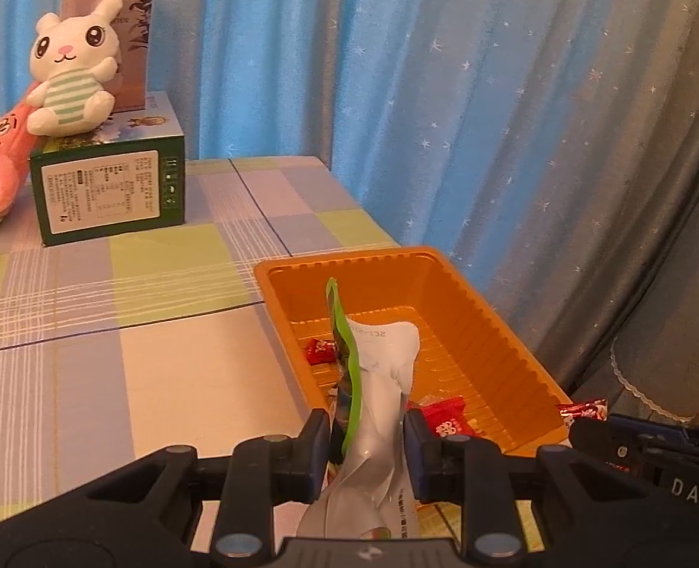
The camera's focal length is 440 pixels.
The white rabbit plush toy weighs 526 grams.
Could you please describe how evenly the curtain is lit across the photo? The curtain is lit unevenly, looking brighter blue toward the left and dimmer and greyer toward the right.
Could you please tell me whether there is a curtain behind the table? Yes, there is.
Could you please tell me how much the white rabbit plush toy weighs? The white rabbit plush toy weighs 526 grams.
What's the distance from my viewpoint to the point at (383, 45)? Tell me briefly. 779 millimetres, roughly.
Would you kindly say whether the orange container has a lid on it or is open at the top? The orange container is open at the top.
